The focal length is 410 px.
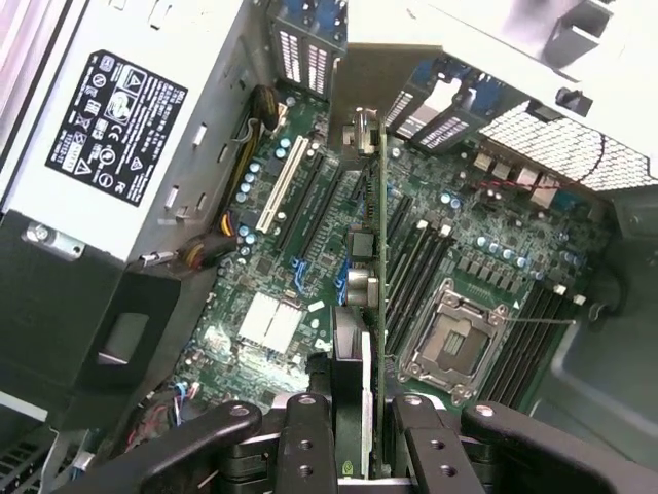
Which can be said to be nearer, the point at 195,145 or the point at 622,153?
the point at 195,145

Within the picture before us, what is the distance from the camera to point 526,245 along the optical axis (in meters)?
0.361

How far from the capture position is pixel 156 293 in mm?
226

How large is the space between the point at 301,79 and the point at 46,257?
8.64 inches

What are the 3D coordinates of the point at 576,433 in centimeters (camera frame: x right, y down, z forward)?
(19.3, 14.1, 31.1)

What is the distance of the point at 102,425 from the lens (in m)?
0.242

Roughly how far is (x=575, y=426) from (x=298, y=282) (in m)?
0.249

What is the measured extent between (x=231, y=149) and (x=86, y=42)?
0.121 m

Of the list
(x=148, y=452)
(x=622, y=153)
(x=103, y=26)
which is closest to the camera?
(x=148, y=452)

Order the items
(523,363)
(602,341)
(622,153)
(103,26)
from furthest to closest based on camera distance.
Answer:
(523,363) > (602,341) > (622,153) > (103,26)

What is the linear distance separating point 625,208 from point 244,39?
0.971 feet

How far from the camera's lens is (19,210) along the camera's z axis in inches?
7.91

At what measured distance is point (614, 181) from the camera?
29.2cm

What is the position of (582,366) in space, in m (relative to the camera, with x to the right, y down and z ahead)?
(0.214, 0.096, 0.337)

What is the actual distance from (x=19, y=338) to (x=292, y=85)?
10.40 inches

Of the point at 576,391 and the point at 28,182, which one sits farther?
the point at 576,391

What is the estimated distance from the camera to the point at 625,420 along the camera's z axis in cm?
27.9

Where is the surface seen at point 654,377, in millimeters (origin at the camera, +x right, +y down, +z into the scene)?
(223, 85, 274)

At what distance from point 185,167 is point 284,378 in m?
0.208

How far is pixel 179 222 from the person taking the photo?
0.263m

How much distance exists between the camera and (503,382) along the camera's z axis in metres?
0.366

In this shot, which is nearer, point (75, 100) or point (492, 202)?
point (75, 100)

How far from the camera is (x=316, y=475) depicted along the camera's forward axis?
7.5 cm
